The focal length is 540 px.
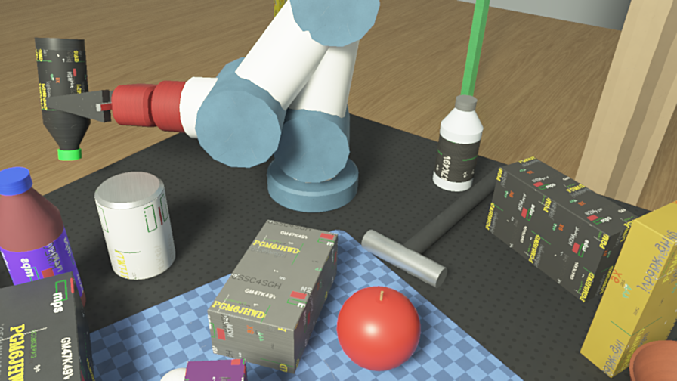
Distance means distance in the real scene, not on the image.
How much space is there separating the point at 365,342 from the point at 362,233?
243 millimetres

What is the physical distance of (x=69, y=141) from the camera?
752 millimetres

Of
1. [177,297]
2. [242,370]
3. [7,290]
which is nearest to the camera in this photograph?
[242,370]

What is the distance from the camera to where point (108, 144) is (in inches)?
95.19

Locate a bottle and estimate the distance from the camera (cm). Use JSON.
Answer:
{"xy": [459, 146], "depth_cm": 78.9}

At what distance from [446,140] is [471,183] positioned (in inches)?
3.58

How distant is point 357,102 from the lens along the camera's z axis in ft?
9.453

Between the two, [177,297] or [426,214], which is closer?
[177,297]

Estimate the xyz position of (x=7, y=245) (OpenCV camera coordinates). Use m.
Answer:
(-0.317, 0.053, 0.522)

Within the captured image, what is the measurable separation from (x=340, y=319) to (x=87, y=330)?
0.261m

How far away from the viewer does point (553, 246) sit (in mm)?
654

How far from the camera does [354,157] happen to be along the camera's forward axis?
908 millimetres

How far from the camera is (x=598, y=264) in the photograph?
1.982 feet

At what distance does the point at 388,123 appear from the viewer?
268.0 centimetres

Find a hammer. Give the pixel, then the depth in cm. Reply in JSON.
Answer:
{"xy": [429, 236], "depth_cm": 69.5}

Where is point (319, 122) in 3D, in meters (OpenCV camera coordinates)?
(-0.025, -0.087, 0.703)

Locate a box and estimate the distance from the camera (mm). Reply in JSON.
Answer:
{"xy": [559, 225], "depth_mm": 637}

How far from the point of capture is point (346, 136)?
2.344 ft

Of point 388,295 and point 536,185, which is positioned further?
point 536,185

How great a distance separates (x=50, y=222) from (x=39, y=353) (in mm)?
134
